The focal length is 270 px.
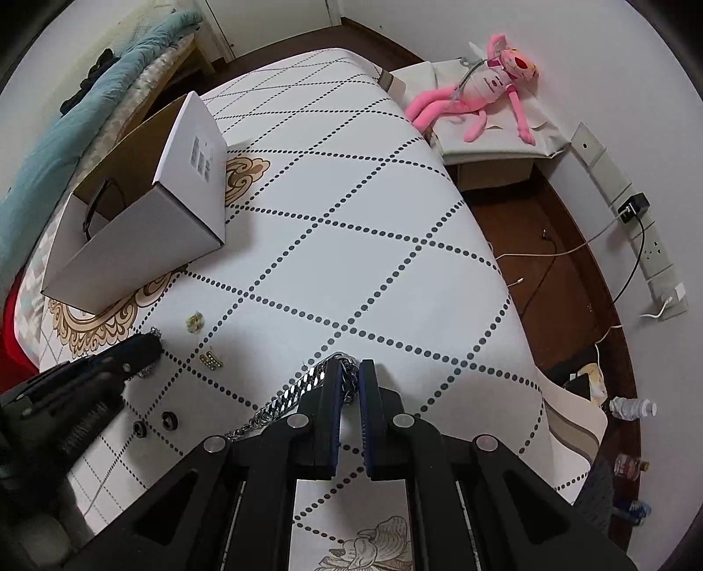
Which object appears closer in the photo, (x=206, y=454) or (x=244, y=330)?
(x=206, y=454)

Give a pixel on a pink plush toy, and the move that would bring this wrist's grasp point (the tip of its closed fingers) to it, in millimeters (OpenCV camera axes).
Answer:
[483,92], offset (310, -514, 306)

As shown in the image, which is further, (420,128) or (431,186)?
(420,128)

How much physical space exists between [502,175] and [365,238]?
1.838 ft

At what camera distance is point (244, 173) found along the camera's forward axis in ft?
0.60

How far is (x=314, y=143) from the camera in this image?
0.18 metres

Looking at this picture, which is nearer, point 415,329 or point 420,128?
point 415,329

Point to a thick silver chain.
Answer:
(290,395)

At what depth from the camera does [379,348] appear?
0.13 metres

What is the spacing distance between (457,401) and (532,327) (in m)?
0.53

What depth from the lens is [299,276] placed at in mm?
146

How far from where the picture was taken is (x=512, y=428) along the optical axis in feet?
0.34

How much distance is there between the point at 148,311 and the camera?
159mm

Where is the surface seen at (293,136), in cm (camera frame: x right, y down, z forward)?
(-4.5, -13.0, 18.6)

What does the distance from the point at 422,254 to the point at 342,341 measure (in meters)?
0.06

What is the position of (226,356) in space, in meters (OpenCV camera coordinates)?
(-0.069, 0.033, 0.139)

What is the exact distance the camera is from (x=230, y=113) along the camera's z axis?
0.727 feet

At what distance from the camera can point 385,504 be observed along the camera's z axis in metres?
0.10

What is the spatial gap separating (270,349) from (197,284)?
2.81 inches
